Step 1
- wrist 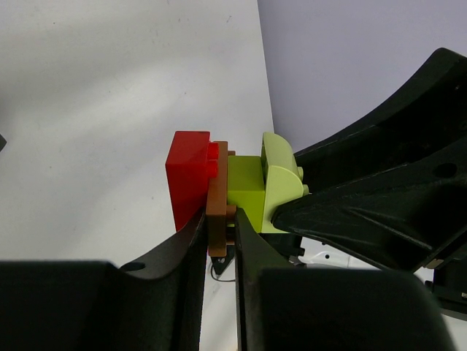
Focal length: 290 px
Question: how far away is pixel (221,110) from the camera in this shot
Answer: 20.0 inches

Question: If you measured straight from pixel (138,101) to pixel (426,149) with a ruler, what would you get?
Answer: 12.2 inches

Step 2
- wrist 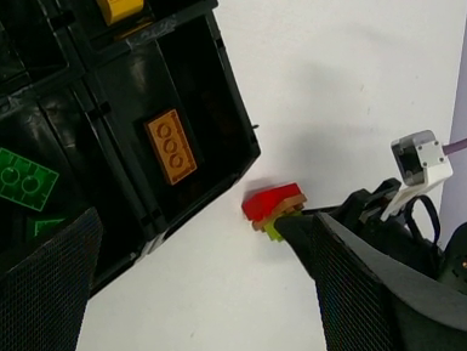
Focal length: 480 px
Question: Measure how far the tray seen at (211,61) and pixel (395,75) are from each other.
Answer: 15.8 inches

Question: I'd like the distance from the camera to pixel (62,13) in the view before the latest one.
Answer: 10.6 inches

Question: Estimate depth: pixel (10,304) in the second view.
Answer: 3.5 inches

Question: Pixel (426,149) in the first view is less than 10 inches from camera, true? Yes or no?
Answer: Yes

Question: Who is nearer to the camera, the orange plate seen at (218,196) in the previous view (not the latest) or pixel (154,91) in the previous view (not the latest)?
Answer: The orange plate seen at (218,196) in the previous view (not the latest)

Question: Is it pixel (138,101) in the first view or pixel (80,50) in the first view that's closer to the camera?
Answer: Pixel (80,50) in the first view

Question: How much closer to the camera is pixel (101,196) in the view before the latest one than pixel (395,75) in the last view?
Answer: 14.4 inches

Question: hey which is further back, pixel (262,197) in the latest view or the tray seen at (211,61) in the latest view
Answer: Pixel (262,197) in the latest view

